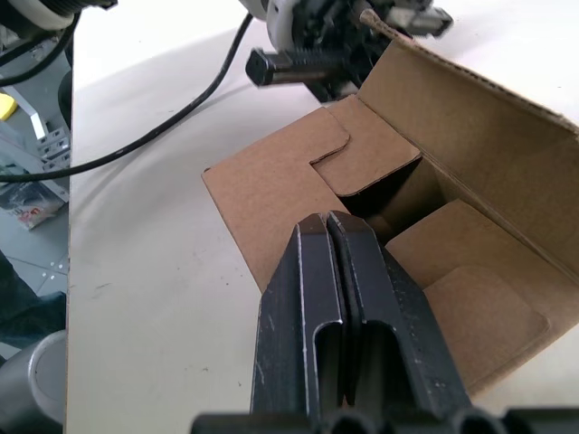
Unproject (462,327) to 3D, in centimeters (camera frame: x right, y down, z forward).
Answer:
(4.1, 2.7, 8.3)

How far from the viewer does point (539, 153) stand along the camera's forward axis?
8.2 centimetres

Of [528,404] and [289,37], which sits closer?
[528,404]

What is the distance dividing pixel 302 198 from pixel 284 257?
1.76 inches

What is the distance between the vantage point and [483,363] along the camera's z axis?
0.079 metres

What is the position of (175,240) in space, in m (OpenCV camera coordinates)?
(-0.065, 0.015, 0.198)

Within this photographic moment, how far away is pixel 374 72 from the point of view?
128 mm

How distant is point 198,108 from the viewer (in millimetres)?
258

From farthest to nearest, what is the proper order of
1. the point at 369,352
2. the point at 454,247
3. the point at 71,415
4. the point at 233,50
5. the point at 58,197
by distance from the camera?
the point at 58,197 > the point at 233,50 > the point at 71,415 > the point at 454,247 > the point at 369,352

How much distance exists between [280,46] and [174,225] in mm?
117

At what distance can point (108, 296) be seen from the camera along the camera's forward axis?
0.189 meters

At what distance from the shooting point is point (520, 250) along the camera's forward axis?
9.2cm

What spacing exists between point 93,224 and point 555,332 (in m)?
0.231

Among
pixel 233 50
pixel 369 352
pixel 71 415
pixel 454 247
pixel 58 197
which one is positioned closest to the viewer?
pixel 369 352

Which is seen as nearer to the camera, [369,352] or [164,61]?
[369,352]

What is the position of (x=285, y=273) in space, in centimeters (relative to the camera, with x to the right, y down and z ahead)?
(-0.1, 1.2, 7.0)

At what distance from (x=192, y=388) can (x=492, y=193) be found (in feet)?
0.454

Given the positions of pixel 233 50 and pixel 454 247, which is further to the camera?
pixel 233 50

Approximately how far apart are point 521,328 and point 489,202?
34 mm

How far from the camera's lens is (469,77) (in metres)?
0.091

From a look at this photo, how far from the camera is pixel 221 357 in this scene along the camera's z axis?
0.156 meters

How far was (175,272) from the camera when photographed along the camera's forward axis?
0.187 meters
